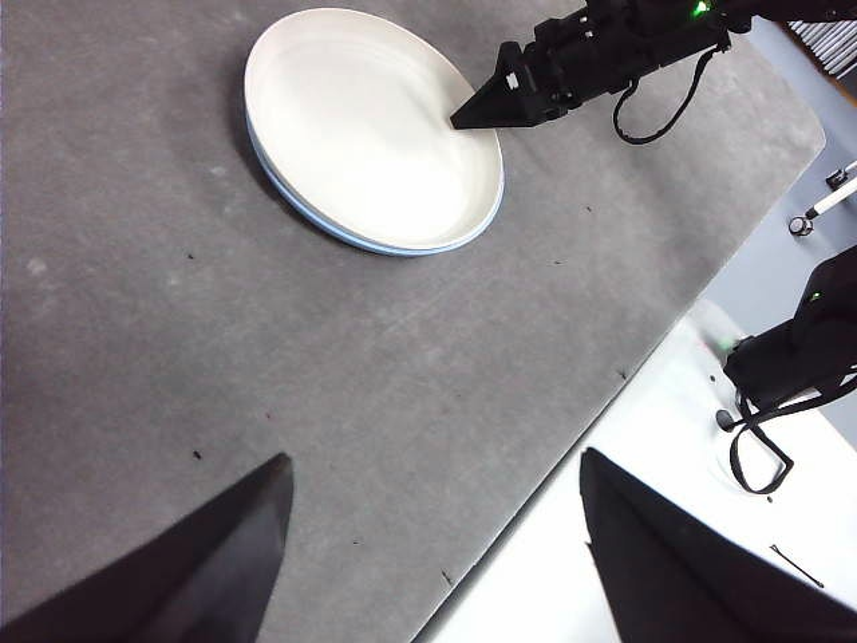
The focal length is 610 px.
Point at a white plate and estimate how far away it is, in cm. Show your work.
Pixel: (352, 99)
Edges: (267, 29), (475, 236)
Apparent span = √((475 - 267)² + (236 - 29)²) = 293 px
Actual span ≈ 21.3 cm
Depth = focal length × actual span / apparent span = 610 × 21.3 / 293 = 44.3 cm
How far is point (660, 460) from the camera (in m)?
0.477
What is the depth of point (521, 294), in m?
0.489
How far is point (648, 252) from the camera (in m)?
0.581
